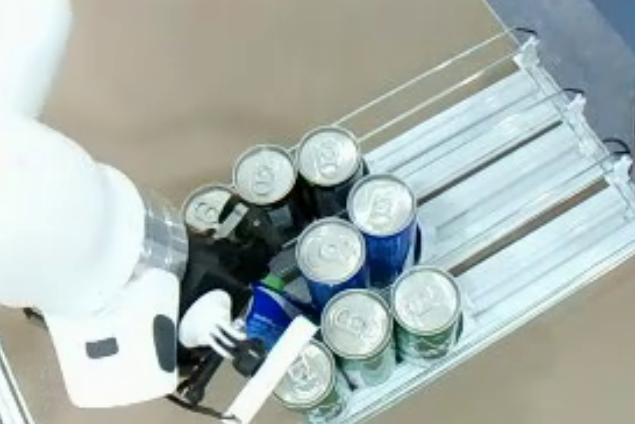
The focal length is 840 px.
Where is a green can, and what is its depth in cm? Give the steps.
Pixel: (426, 294)
Edge pixels: (394, 313), (461, 313)
Size in pixels = 461 - 394 = 67 px
Real size: about 4.8 cm
Depth = focal length * real size / size in pixels = 840 * 4.8 / 67 = 60.2 cm
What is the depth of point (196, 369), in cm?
49.3
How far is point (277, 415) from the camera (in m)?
0.712
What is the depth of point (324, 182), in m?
0.647
